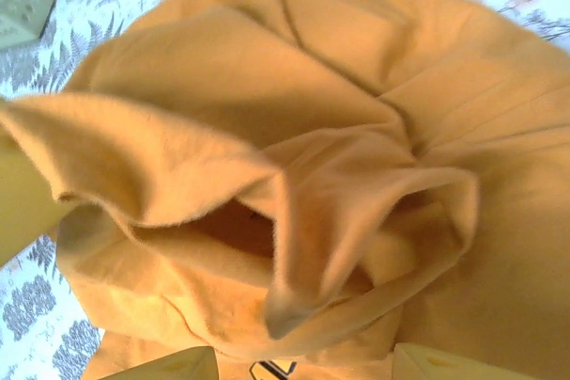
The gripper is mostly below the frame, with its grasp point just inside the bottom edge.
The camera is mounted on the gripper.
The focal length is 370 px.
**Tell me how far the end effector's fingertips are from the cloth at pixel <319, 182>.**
5.1 cm

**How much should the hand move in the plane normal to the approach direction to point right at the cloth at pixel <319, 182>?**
0.5 cm to the right, 3.6 cm up

